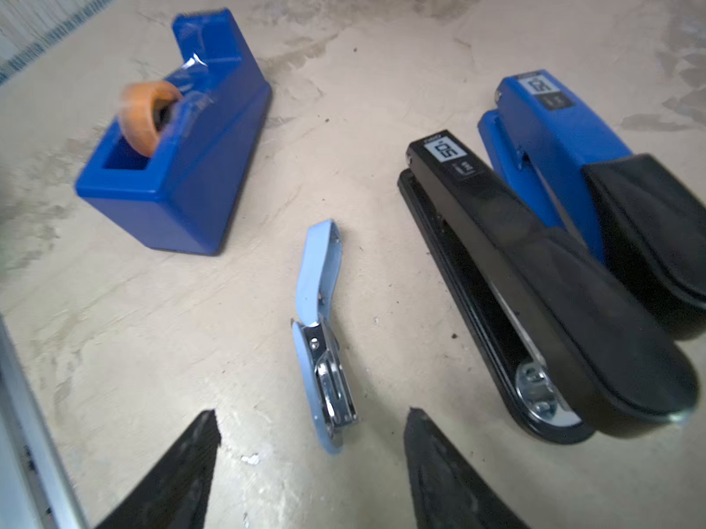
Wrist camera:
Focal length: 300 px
### Which side of the small light-blue stapler seen at (319, 283) would I tap, left or right as seen in the image, to move it farther from the blue tape dispenser?
A) left
B) right
A

### If this photo were flipped horizontally, which side of the black stapler seen at (535, 266) would the blue tape dispenser appear on, right or left?
A) left
B) right
B

### In a mirrored copy of this image, which would be further right, the black stapler seen at (535, 266) or the small light-blue stapler seen at (319, 283)?
A) the black stapler
B) the small light-blue stapler
B

### Would a stick that only spans the distance from the camera to the black stapler seen at (535, 266) be long enough to touch the blue tape dispenser from the camera?
A) no
B) yes
A

